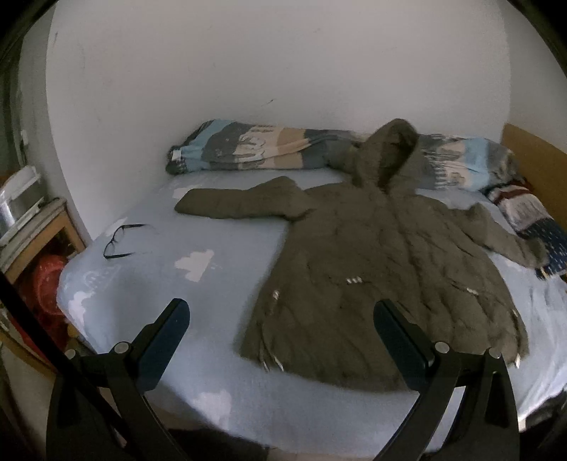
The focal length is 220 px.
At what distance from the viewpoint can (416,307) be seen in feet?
0.94

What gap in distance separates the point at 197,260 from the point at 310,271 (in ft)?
0.84

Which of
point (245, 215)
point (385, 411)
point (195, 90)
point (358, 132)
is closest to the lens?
point (385, 411)

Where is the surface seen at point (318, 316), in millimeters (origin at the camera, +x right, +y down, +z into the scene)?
(50, 113, 293)

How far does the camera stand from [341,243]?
0.42 metres

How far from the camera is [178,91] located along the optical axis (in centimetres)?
79.8

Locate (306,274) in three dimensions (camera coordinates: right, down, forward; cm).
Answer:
(3.8, 6.2, 36.0)

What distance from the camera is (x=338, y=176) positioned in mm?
807

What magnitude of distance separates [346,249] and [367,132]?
102.9 centimetres

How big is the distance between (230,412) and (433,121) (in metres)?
1.52

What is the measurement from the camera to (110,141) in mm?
530

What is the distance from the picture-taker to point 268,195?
55.5 centimetres

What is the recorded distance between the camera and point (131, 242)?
519mm

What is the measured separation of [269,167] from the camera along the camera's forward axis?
2.866 ft

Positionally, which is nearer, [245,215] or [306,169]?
[245,215]

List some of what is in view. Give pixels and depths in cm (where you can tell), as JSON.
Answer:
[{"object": "olive quilted hooded jacket", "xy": [372, 270], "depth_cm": 35.8}, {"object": "light blue bed", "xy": [198, 294], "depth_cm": 38.5}, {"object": "bedside stand", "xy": [32, 231]}, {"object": "rolled patterned duvet", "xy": [269, 149], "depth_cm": 85.8}]

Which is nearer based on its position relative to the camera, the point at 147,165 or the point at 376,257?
the point at 376,257

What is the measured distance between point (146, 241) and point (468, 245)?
823 millimetres
